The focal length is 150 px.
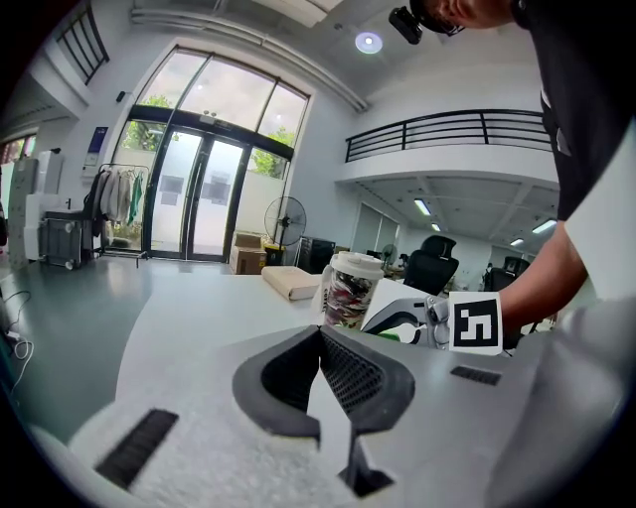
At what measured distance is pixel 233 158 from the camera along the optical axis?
92.12 inches

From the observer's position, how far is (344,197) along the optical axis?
12.886 feet

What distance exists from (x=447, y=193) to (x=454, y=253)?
3.15 metres

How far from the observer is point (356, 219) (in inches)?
173.92

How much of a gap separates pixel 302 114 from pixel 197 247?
381.3 cm

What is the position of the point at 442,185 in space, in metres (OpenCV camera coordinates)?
(2.658, -1.450, 2.468)

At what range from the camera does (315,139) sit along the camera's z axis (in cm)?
299.6

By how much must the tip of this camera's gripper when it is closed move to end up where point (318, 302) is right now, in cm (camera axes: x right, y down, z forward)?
(-0.6, 3.9, 16.2)

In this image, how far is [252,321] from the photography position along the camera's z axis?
0.961 feet

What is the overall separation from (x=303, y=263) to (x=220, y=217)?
71.61 inches

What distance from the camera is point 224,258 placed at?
8.825ft

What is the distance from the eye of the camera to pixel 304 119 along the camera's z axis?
2.82m

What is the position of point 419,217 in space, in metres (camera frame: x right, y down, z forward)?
(4.052, -1.402, 5.179)

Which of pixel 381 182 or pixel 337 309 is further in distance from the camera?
pixel 381 182

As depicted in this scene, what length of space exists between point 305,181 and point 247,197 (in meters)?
1.29

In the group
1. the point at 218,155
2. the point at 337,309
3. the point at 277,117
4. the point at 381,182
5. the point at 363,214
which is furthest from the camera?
the point at 363,214

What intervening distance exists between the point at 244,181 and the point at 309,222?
5.409 feet

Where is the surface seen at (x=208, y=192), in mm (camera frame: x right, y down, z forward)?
(-1970, -1089, 2246)

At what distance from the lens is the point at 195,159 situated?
6.293ft

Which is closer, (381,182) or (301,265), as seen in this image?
(301,265)

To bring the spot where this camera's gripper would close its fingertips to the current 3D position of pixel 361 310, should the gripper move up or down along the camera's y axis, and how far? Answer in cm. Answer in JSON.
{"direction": "down", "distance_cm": 3.8}

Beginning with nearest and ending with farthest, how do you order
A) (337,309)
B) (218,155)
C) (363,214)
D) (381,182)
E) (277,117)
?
(337,309), (218,155), (277,117), (381,182), (363,214)

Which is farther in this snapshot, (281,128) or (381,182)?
(381,182)

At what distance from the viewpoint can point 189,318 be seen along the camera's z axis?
233 mm

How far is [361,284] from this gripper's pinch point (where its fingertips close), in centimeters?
12.0

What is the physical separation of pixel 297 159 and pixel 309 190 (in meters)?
0.74

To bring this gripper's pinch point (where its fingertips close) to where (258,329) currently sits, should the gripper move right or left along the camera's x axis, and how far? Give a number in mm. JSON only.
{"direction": "left", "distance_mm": 127}
